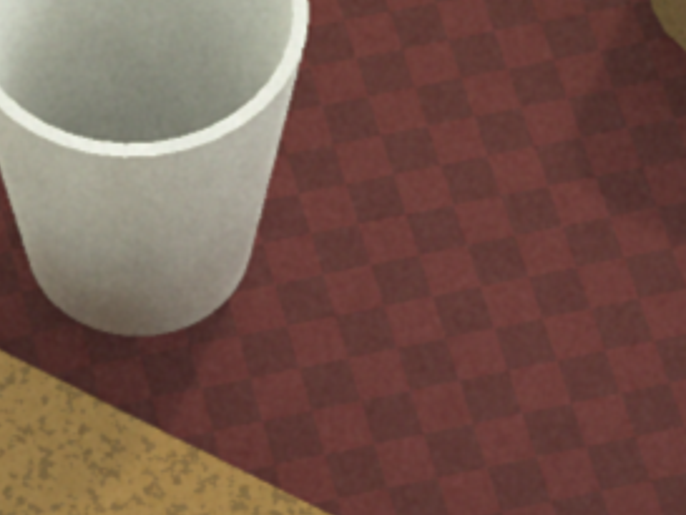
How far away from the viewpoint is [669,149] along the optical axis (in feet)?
2.77

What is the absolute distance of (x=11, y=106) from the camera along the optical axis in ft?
2.42

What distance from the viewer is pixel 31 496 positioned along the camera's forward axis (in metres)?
0.75

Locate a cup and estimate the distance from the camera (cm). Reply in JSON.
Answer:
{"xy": [134, 61], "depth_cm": 81.2}

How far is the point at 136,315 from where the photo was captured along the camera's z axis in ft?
2.63

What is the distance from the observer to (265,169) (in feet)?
2.54
